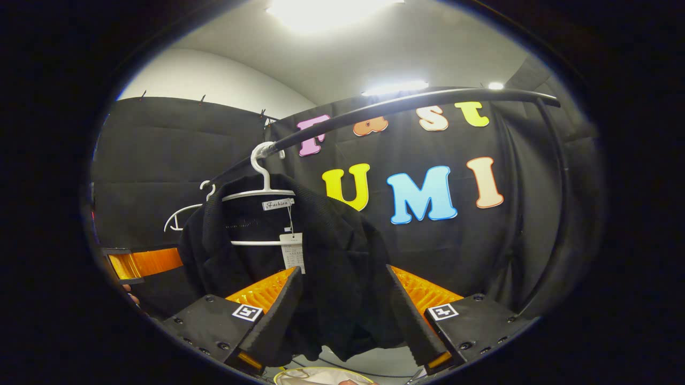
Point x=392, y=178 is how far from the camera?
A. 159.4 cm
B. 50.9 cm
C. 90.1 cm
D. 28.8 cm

C

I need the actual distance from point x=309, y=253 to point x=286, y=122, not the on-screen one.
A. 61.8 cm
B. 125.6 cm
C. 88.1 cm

B

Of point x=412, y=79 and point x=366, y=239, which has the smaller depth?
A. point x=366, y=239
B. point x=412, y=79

A

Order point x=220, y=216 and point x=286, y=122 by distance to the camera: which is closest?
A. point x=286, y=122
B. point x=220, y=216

B

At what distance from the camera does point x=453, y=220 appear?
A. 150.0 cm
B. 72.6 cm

B

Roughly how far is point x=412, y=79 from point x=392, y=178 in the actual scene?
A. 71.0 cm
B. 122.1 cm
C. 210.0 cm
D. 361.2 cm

C

